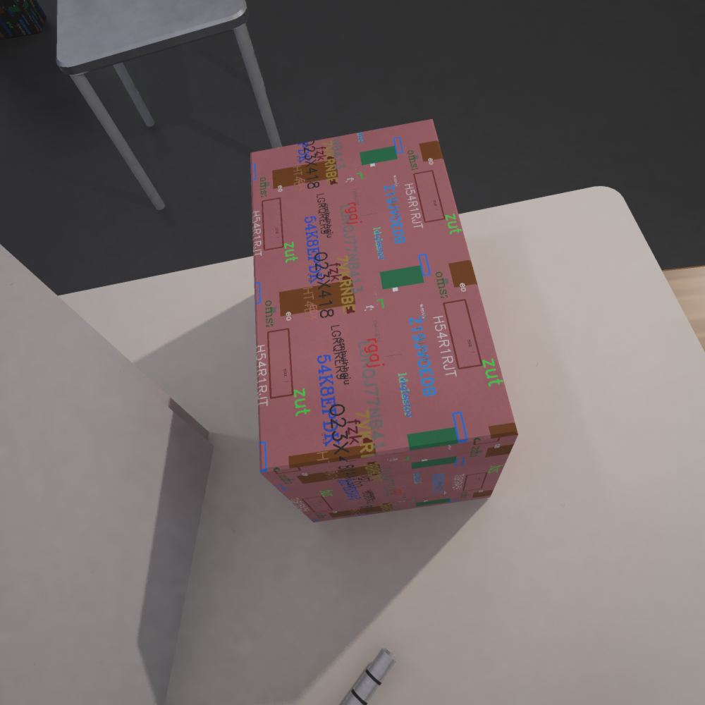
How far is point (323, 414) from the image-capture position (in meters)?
0.150

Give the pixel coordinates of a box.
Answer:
(371,330)

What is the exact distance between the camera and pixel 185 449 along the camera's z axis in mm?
206

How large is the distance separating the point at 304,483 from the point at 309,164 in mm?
114

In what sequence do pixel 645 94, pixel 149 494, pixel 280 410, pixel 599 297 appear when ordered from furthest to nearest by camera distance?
pixel 645 94 → pixel 599 297 → pixel 149 494 → pixel 280 410

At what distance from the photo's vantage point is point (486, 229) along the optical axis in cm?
26.8

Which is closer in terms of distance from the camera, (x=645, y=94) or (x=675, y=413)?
(x=675, y=413)

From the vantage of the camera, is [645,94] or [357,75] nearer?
[645,94]

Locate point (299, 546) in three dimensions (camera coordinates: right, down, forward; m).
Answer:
(-0.021, 0.076, 0.209)

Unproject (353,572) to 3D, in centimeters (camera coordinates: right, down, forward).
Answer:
(0.0, 8.3, 20.2)

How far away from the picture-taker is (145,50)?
117.8 centimetres

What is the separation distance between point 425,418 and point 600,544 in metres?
0.101

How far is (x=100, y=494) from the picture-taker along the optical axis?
6.02 inches

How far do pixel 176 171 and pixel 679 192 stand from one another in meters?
1.402

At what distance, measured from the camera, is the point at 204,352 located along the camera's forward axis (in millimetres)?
256

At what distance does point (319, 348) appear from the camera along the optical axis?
0.525 feet

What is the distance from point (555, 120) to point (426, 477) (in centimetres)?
162.9

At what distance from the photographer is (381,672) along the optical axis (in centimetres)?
17.9
